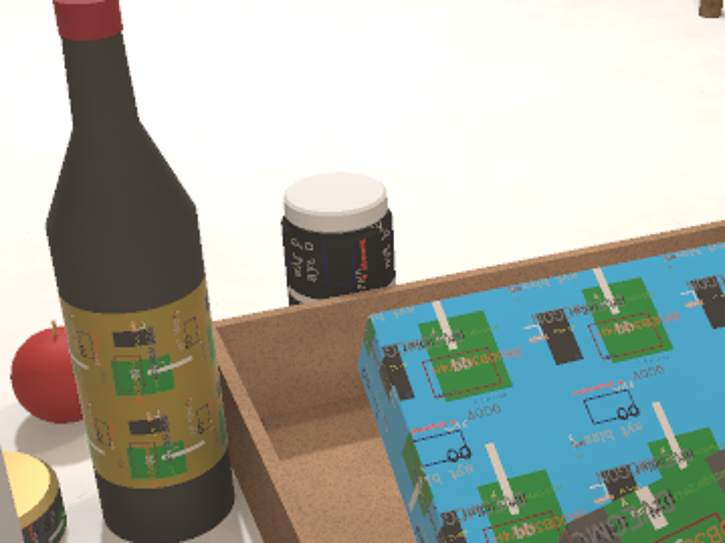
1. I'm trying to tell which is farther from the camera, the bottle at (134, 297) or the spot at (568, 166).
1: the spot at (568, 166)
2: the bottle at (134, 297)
1
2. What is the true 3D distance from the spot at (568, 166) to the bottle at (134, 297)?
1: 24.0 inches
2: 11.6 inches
1
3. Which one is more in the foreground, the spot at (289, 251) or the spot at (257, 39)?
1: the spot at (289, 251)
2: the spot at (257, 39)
1
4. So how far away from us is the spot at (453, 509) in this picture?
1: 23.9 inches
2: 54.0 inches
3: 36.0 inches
1
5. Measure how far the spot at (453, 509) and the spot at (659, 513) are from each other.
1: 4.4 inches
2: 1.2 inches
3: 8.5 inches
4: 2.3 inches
1
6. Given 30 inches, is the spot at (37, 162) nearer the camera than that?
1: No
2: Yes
1
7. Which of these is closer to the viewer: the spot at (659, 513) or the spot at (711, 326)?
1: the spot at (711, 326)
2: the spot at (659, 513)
2
